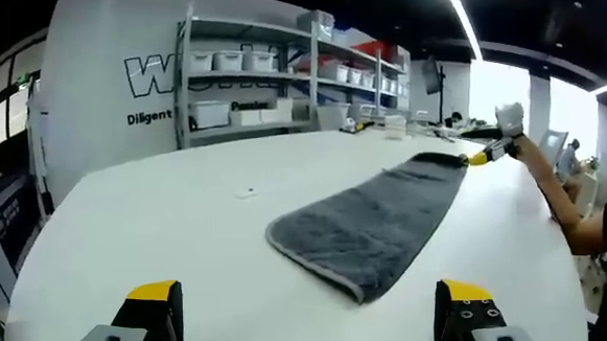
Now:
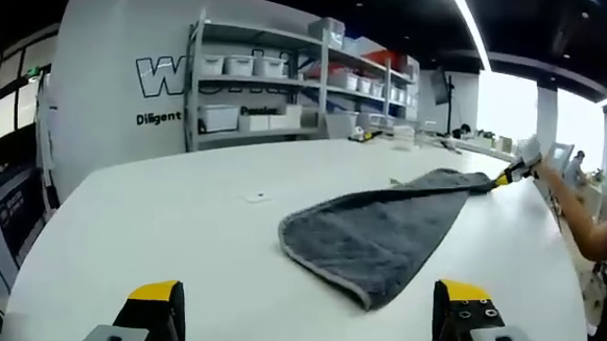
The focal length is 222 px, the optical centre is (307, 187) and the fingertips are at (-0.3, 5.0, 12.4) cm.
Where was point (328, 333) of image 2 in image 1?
[321, 328]
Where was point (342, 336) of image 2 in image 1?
[337, 332]
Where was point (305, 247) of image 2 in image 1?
[295, 241]
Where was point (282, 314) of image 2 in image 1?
[274, 310]
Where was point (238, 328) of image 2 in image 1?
[232, 326]
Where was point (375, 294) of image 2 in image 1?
[368, 287]
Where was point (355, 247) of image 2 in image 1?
[346, 239]
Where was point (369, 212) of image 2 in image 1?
[360, 203]
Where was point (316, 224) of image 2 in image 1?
[306, 217]
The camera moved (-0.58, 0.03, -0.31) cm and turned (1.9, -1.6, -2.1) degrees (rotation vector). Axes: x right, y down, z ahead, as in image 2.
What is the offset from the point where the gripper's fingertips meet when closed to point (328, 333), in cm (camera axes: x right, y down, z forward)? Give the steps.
Match in image 1: (321, 328)
Lens distortion: too large to triangulate
Depth: about 14.8 cm
Right of the camera: about 1.7 cm
Down from the camera: about 11.5 cm
From the fingertips = (right, down, depth) - fingertips = (1.7, 11.5, 14.8) - (-0.3, 5.0, 12.4) = (2.0, 6.5, 2.4) cm
Between the fingers? no
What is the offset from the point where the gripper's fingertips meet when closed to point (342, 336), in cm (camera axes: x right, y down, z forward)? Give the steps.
Match in image 1: (337, 332)
Lens distortion: too large to triangulate
Depth: about 14.4 cm
Right of the camera: about 2.7 cm
Down from the camera: about 11.6 cm
From the fingertips = (right, down, depth) - fingertips = (2.7, 11.6, 14.4) - (-0.3, 5.0, 12.4) = (3.0, 6.6, 2.0) cm
Between the fingers? no
